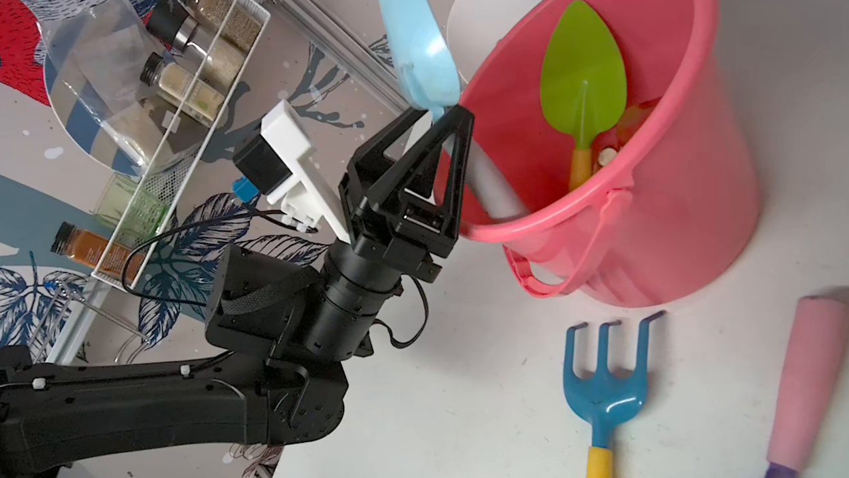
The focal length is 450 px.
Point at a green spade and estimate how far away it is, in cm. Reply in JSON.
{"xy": [585, 71], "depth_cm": 37.9}
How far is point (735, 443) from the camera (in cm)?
30.1
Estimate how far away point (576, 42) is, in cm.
36.7
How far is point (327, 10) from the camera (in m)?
0.82
